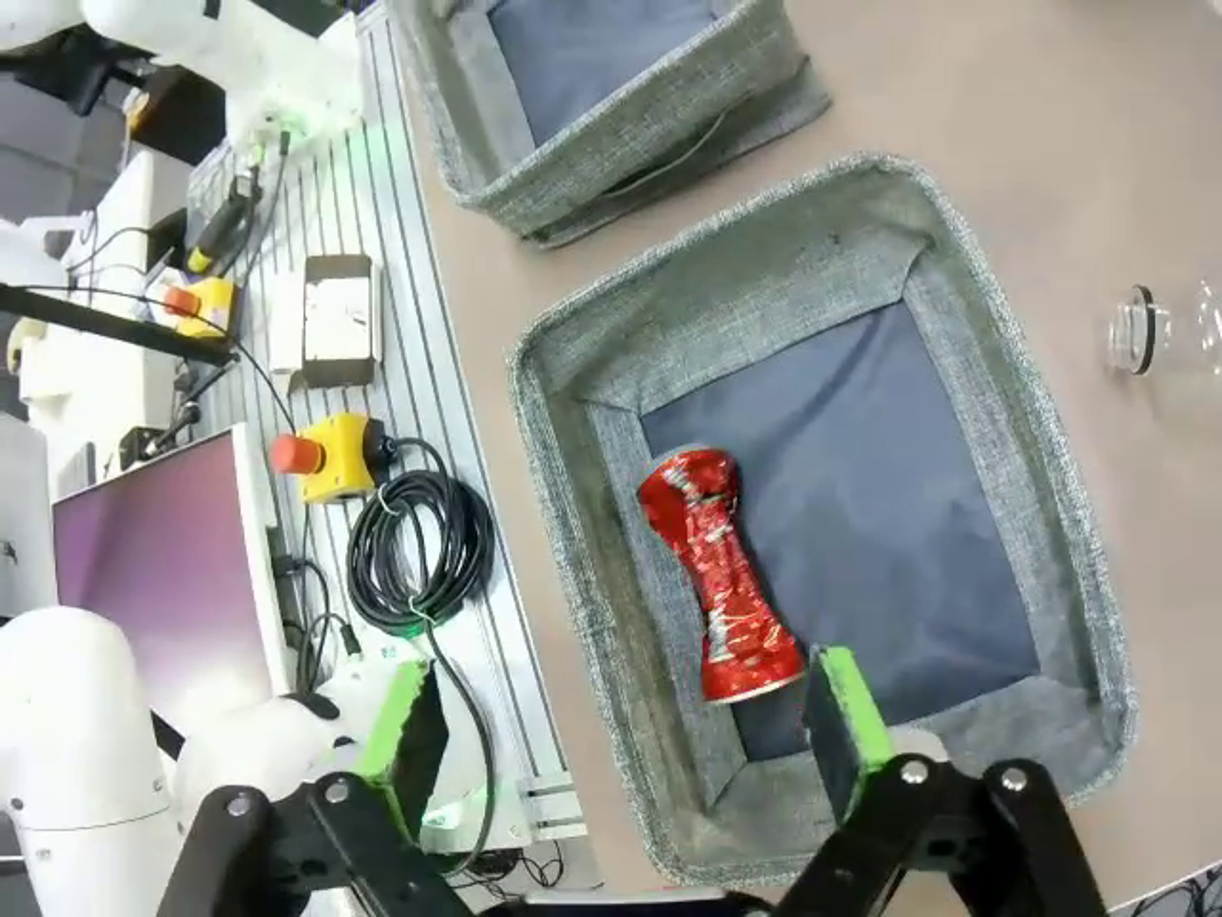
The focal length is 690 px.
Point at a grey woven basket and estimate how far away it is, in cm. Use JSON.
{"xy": [575, 480], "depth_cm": 34.9}
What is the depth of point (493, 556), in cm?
59.4
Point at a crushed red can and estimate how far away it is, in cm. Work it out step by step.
Location: (720, 598)
Endpoints: (680, 451), (760, 694)
Span in pixels = √((760 − 680)² + (694 − 451)²) = 256 px
Real span ≈ 12.2 cm
Depth = focal length × real span ÷ span in pixels = 690 × 12.2 ÷ 256 = 32.9 cm
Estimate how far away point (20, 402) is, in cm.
90.9
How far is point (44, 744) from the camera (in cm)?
25.7
